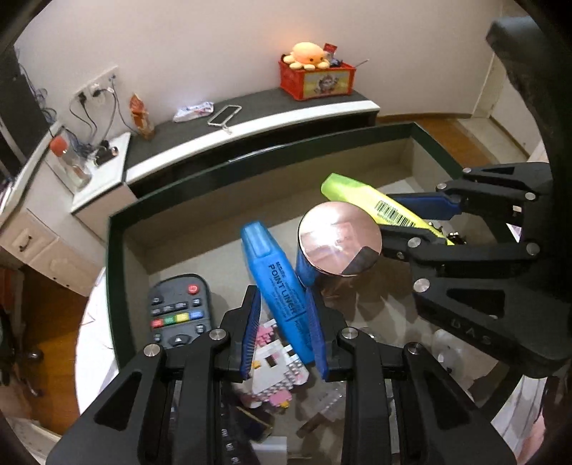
**How far is the remote control @ x=178, y=312 to the round rose-gold lid @ x=340, y=240?**
The vector from the remote control @ x=178, y=312 to the round rose-gold lid @ x=340, y=240 has a length of 10.1 cm.

**i need the depth for the round rose-gold lid @ x=340, y=240**
In this image, the depth of the round rose-gold lid @ x=340, y=240 is roughly 11.0 cm.

**What is the depth value of the dark-rimmed box @ x=118, y=229?**
The distance between the lens and the dark-rimmed box @ x=118, y=229 is 12.9 cm.

**Estimate how far from the lens the remote control @ x=178, y=312 is.**
The camera is separated from the remote control @ x=178, y=312 by 11.5 cm.

**What's the camera depth reading for the blue highlighter @ x=277, y=286?**
In this image, the depth of the blue highlighter @ x=277, y=286 is roughly 13.0 cm.

